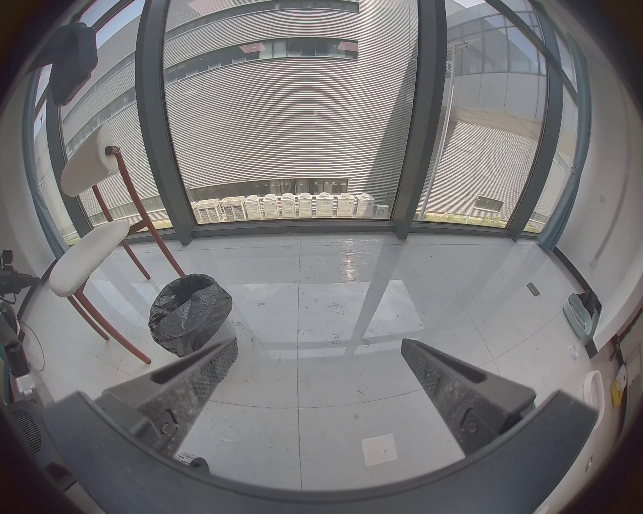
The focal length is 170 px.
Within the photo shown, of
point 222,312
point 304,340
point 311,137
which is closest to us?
point 222,312

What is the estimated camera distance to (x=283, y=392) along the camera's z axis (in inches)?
17.82

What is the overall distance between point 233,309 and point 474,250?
62.64 inches

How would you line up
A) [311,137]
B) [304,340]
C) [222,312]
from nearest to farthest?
[222,312] < [304,340] < [311,137]

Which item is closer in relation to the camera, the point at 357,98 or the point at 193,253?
the point at 357,98

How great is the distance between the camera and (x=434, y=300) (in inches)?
28.84

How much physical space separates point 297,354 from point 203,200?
1.129 meters

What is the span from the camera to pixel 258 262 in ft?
2.971

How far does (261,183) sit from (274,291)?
68.2 centimetres

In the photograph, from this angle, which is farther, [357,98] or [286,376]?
[357,98]

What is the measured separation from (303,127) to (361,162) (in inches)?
15.51

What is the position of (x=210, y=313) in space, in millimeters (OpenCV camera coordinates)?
(-292, 146, 399)

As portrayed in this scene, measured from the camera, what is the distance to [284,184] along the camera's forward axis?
1.025 metres

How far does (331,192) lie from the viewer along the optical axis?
3.539 feet

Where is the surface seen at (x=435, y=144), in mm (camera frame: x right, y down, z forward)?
(722, -718, 854)

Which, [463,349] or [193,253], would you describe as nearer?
[463,349]

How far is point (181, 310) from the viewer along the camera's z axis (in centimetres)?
37.5

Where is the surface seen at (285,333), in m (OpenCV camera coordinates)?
(-0.135, 0.283, 0.614)

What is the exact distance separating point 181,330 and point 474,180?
6.070 ft

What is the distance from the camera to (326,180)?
102.9cm

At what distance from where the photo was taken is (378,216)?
47.32 inches

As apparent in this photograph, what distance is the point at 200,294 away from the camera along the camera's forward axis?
0.423m

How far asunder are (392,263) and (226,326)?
86.6 centimetres
